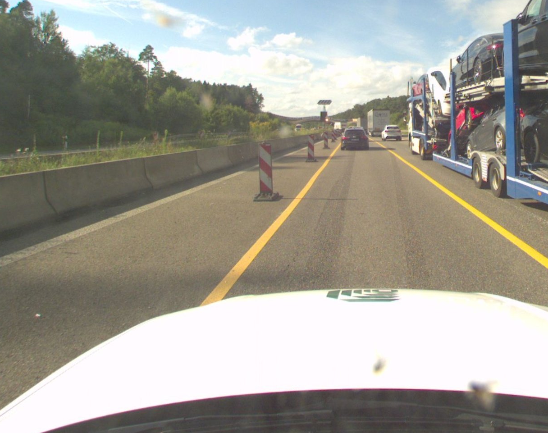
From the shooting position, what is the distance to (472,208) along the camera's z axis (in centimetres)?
768

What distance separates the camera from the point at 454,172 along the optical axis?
43.6 feet

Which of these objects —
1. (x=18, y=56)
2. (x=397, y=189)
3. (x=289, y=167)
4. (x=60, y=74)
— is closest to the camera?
(x=397, y=189)

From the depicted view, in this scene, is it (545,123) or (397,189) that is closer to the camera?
(545,123)

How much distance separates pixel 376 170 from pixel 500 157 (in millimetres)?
6804

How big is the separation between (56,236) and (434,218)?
18.5 feet

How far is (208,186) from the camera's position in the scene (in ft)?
39.9

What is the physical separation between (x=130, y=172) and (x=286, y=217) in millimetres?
5272

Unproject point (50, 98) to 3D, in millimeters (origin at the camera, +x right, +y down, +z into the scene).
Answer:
(-27170, -14869, 58870)

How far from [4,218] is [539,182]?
27.6ft

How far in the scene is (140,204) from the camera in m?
9.46

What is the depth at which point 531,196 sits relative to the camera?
6835 mm

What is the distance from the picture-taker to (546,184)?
644cm

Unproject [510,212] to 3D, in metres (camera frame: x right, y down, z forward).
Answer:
(4.12, -0.01, 7.12)

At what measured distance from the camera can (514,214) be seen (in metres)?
7.03

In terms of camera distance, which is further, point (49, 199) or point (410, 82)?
point (410, 82)

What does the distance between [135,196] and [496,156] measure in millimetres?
8223

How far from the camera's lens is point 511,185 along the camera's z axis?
26.1 feet

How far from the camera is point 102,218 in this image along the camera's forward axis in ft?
27.0

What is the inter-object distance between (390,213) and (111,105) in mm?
73006

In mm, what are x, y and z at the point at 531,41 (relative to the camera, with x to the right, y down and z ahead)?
(4591, -2999, 6710)

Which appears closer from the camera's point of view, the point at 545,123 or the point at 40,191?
the point at 545,123

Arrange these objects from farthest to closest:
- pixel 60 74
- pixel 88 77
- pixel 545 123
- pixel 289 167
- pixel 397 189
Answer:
1. pixel 88 77
2. pixel 60 74
3. pixel 289 167
4. pixel 397 189
5. pixel 545 123
